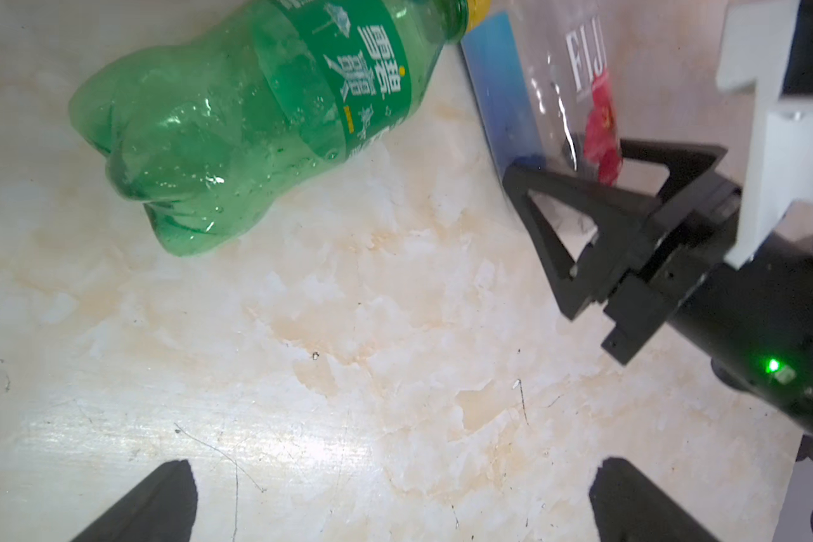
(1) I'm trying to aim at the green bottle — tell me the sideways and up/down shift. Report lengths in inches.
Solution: 1.6 inches left, then 2.6 inches up.
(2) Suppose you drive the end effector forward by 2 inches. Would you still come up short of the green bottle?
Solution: Yes.
